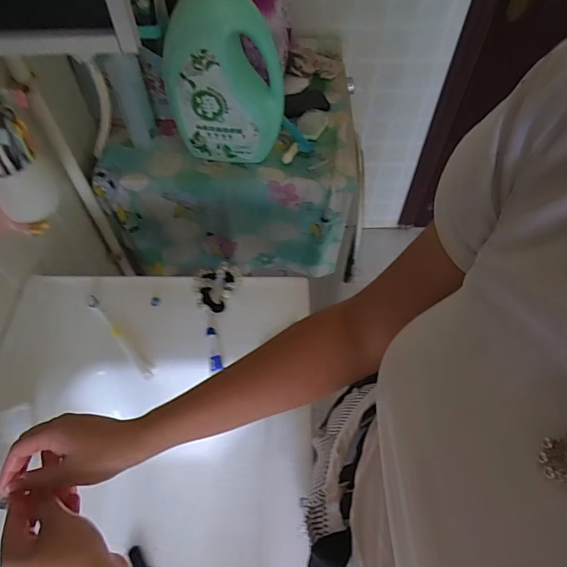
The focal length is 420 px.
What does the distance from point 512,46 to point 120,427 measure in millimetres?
1426

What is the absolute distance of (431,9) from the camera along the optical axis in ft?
3.697

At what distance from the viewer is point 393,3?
1128 millimetres

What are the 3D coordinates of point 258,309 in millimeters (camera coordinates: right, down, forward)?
(-40, 43, 678)

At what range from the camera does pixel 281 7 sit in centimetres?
102.0

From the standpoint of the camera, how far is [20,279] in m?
0.691

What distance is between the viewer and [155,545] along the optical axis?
611mm

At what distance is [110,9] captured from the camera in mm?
335

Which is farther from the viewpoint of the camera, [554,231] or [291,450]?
[291,450]

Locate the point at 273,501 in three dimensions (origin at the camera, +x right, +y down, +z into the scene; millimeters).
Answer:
(-14, 296, 567)

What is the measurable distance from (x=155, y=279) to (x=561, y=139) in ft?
2.056

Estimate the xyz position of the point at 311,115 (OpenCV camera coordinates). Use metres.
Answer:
(0.064, -0.388, 0.965)

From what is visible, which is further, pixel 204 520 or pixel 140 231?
pixel 140 231

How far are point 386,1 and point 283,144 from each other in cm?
55.8

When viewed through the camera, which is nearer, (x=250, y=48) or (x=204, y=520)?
(x=204, y=520)

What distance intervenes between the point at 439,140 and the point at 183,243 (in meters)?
1.032

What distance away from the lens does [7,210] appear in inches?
25.31

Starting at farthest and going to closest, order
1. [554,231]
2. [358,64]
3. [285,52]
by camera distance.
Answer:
[358,64], [285,52], [554,231]

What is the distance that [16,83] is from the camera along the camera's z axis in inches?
25.80

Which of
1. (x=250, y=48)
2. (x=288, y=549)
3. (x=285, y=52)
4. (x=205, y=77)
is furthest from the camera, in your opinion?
(x=285, y=52)

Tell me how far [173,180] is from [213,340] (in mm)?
406

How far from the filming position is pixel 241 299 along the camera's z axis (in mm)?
682

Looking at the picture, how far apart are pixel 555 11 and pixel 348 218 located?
0.821m
